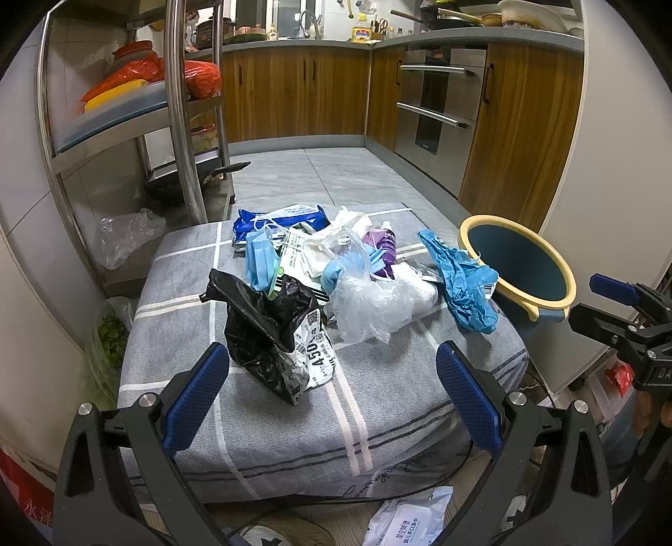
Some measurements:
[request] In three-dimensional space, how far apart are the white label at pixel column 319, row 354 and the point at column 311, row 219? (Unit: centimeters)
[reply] 23.0
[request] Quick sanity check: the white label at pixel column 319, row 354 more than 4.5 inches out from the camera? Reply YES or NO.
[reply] YES.
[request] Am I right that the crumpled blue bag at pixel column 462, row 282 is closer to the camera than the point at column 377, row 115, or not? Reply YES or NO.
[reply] YES.
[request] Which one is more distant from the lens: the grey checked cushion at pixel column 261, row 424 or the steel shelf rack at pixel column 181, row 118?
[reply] steel shelf rack
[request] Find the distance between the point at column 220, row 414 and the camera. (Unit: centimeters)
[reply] 20.3
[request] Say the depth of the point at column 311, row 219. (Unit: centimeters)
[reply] 40.7
